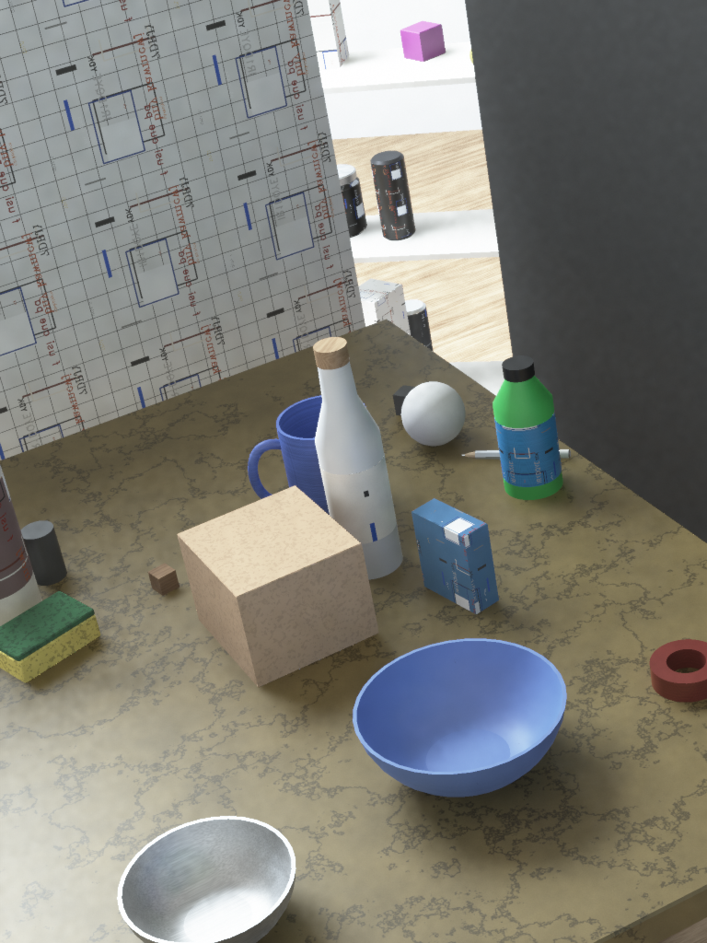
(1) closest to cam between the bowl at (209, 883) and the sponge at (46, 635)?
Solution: the bowl
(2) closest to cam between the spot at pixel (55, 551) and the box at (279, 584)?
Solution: the box at (279, 584)
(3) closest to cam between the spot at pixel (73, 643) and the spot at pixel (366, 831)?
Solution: the spot at pixel (366, 831)
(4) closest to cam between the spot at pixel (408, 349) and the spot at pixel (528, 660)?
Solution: the spot at pixel (528, 660)
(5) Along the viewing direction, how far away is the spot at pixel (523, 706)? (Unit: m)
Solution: 1.40 meters
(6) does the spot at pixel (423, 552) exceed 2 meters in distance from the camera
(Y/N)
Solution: N
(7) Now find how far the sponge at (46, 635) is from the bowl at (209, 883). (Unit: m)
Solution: 0.36 meters
